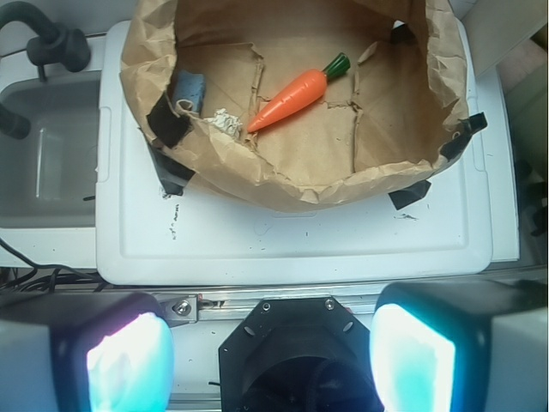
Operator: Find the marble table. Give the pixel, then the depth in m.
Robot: This photo doesn't show any marble table.
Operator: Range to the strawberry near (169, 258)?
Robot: I'd need a view that shows the strawberry, and this one doesn't.
